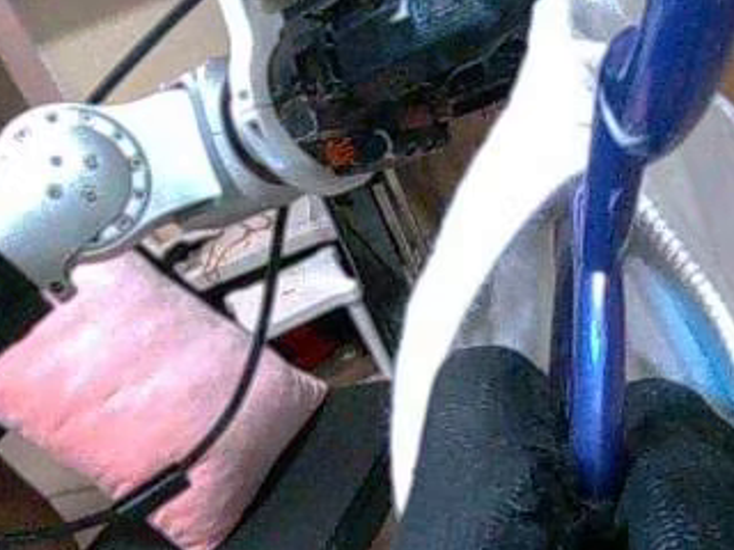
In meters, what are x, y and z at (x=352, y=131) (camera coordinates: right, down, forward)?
(-0.004, -0.049, 0.326)

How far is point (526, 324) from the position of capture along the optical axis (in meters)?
0.102

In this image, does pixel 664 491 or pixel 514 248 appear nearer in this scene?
pixel 664 491

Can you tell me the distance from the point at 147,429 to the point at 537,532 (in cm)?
89.7

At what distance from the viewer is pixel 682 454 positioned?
0.071 metres

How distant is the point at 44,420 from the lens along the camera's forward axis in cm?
92.5

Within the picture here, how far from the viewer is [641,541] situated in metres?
0.064

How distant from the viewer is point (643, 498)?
0.067 metres

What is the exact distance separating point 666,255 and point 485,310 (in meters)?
0.022

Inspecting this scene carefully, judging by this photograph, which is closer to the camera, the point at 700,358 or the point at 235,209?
the point at 700,358

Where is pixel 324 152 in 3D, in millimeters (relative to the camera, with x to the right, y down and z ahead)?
(-14, -42, 333)

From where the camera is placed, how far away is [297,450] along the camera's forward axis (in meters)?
0.988

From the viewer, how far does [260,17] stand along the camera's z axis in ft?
1.073

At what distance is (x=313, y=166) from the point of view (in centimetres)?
33.9

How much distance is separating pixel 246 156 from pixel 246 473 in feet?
2.123

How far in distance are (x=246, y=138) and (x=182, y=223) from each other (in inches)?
2.07

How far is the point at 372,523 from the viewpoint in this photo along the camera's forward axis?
2.933 ft

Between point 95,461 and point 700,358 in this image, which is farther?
point 95,461

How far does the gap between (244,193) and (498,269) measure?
10.40 inches

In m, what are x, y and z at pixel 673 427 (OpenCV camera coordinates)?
(0.026, 0.013, 0.077)

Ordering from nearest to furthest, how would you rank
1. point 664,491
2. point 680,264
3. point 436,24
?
point 664,491
point 680,264
point 436,24

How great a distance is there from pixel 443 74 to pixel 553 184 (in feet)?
0.688

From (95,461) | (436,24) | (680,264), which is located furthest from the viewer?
(95,461)
